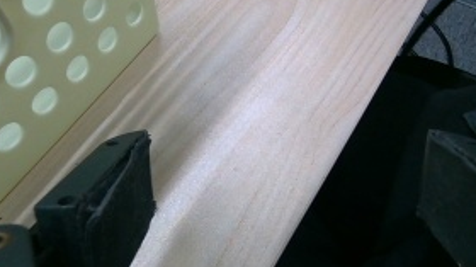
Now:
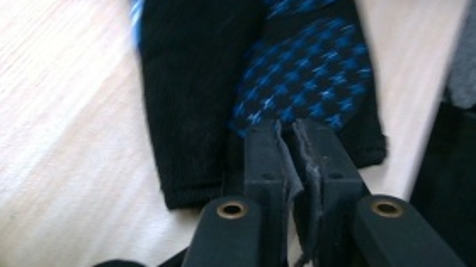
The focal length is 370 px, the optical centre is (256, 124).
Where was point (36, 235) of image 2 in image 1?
[174, 15]
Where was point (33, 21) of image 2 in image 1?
out of view
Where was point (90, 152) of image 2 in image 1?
out of view
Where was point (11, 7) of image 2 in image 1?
out of view
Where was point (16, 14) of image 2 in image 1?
out of view
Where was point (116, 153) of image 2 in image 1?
out of view
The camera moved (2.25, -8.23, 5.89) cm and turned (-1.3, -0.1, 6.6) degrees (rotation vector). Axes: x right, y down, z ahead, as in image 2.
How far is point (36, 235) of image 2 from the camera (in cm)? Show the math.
In image 1: (174, 15)
Lens distortion: small
With the camera's turn undone = (174, 15) rotated by (1.3, 0.1, -6.6) degrees = (162, 16)
Parallax in y = 16 - 235 = -219 px
Pixels from centre = 16 - 124 = -108 px
Depth = (focal length · move down - pixels from centre · move ahead) / parallax = (370 · (-8.23) - (-108) · 5.89) / (-219) = (-3045.1 - (-636.12)) / (-219) = -2408.98 / (-219) = 11.0 cm
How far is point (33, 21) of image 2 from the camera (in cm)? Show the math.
In image 1: out of view, so can't triangulate
Estimated depth ≈ 15.0 cm
